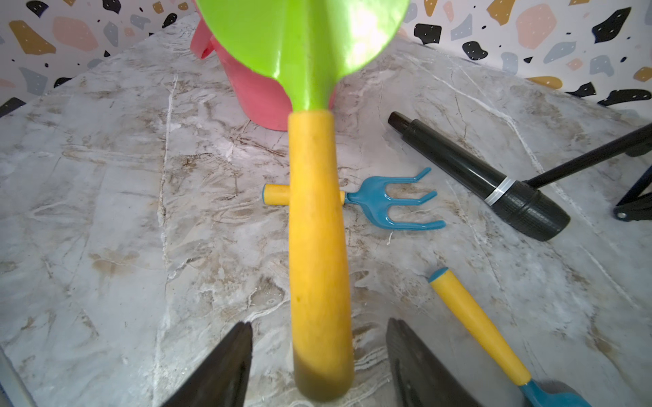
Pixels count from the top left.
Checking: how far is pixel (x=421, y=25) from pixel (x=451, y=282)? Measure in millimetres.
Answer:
Somewhere around 499 millimetres.
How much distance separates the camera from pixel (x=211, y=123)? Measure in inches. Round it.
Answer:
Somewhere near 14 inches.
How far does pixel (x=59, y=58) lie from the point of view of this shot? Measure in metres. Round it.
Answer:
I'd say 0.44 metres.
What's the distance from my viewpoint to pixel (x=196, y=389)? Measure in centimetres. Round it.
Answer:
6 centimetres or so.
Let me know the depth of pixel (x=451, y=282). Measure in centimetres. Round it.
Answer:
About 23 centimetres.
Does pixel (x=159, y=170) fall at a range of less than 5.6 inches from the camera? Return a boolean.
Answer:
False
